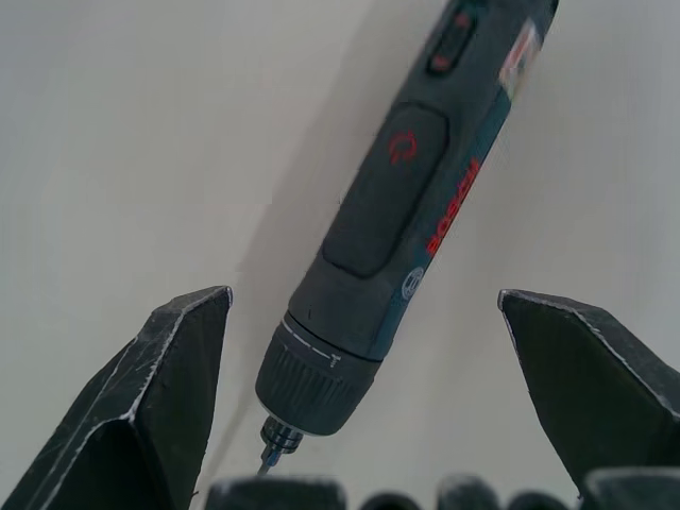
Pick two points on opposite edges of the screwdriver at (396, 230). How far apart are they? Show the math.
Actual size ≈ 3.3 cm
Opposite edges: (342, 203), (437, 251)
Size in the image = √((437 − 342)² + (251 − 203)²) = 106 px
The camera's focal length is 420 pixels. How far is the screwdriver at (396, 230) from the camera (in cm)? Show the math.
Distance = focal length × actual size / size in the image = 420 × 3.3 / 106 = 13.1 cm
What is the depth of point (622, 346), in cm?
6.8
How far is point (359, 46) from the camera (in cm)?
15.5
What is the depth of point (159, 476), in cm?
6.4
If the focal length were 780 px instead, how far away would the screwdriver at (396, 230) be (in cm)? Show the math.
Distance = focal length × actual size / size in the image = 780 × 3.3 / 106 = 24.3 cm
